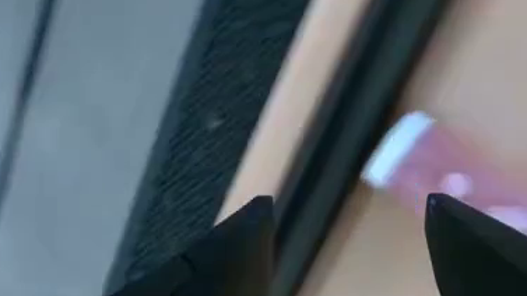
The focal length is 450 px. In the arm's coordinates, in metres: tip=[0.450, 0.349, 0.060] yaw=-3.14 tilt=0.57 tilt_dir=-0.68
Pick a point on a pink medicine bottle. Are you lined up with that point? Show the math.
Pink medicine bottle: pixel (443, 178)
Spot straight below the gripper: (405, 191)
Offset right in the picture ≈ 0.012 m
Offset up in the picture ≈ 0.005 m
Picture right, in the arm's axes = (cos(yaw), sin(yaw)) = (cos(-3.14), sin(-3.14)) = (-1.000, -0.002)
Picture up, in the arm's axes = (-sin(yaw), cos(yaw)) = (0.002, -1.000)
Move = offset right · picture right + offset up · picture up = 0.012 · (-1.000, -0.002) + 0.005 · (0.002, -1.000) = (-0.012, -0.005) m
New position = tip + move = (0.450, 0.349) + (-0.012, -0.005) = (0.438, 0.344) m
Distance to move = √((-0.012)² + (-0.005)²) = 0.013 m
Lined up (within 0.02 m)? 0.013 < 0.02, so yes
